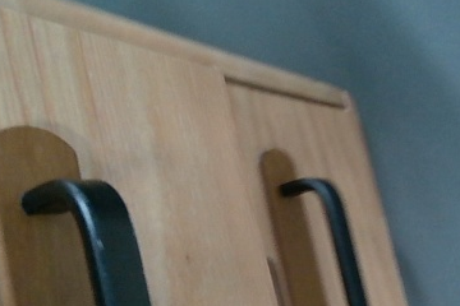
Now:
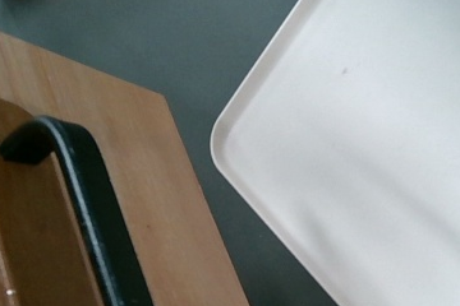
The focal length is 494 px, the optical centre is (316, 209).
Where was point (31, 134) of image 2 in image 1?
moved
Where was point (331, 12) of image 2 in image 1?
out of view
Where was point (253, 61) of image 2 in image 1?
out of view
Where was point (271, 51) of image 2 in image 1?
out of view
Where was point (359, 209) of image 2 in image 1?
out of view
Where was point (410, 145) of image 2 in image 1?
out of view
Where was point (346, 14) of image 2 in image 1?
out of view
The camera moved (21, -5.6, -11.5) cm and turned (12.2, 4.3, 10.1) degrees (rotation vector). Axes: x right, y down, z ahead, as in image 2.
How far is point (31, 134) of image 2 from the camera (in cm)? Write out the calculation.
In image 1: it moved, so can't triangulate
Depth ≈ 15.7 cm
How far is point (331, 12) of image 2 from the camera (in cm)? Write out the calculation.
In image 1: out of view, so can't triangulate
Depth ≈ 40.6 cm
